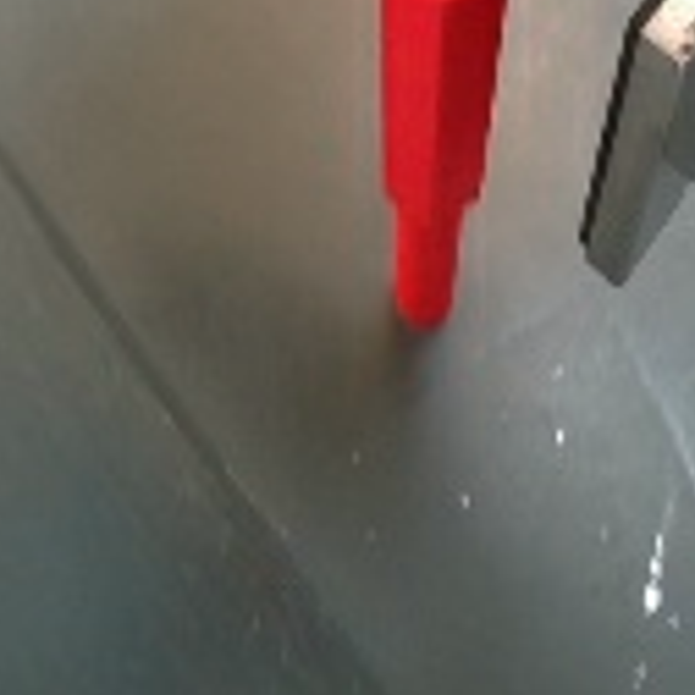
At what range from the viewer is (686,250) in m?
0.217

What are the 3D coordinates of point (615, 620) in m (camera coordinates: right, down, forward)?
(0.059, 0.044, 0.192)

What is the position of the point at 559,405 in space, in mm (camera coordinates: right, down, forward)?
(51, 10, 207)

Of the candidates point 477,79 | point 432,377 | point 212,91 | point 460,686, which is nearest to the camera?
point 477,79

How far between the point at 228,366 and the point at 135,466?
0.036 metres

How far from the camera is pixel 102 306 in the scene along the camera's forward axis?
219 mm

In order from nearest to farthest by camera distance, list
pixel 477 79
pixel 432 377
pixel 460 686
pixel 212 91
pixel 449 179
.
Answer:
pixel 477 79, pixel 449 179, pixel 460 686, pixel 432 377, pixel 212 91

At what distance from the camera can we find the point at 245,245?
223 mm

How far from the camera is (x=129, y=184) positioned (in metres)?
0.229

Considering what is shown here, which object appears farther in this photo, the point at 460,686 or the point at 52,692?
the point at 460,686

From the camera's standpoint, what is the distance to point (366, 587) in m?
0.197

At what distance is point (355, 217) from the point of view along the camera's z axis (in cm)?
22.4

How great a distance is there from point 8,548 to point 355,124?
0.121 metres

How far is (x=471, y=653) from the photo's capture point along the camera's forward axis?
7.55 inches

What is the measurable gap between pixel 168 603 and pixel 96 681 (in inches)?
0.79

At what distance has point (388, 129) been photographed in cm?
15.7

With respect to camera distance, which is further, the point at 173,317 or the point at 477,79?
the point at 173,317

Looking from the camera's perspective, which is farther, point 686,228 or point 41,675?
point 686,228

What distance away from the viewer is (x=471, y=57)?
13.6 cm

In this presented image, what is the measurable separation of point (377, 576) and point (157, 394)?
0.062 metres

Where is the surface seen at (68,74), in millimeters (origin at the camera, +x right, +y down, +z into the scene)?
(-79, -58, 241)

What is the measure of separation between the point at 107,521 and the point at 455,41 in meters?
0.097

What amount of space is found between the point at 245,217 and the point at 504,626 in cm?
9.9
